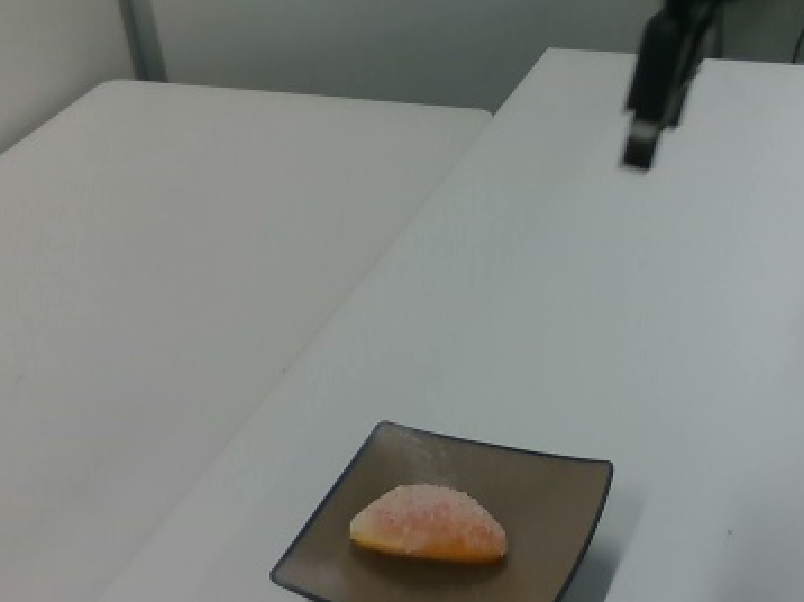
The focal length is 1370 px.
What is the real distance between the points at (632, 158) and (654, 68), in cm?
6.9
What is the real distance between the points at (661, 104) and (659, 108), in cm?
0.3
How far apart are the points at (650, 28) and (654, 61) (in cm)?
2.1
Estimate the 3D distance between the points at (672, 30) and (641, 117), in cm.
6.4
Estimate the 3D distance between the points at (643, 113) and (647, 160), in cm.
4.7
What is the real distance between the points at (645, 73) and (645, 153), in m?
0.060
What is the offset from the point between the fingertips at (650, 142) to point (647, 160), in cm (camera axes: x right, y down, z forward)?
-0.7, 2.1, -4.6
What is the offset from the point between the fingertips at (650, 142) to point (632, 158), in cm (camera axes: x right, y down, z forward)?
-1.8, 2.1, -5.0
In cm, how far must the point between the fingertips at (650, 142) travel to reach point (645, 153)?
5.9
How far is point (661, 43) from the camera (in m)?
0.852
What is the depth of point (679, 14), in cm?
87.1
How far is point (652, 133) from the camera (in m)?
0.899
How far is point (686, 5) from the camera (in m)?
0.867
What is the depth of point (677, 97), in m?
0.981
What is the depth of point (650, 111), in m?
0.871
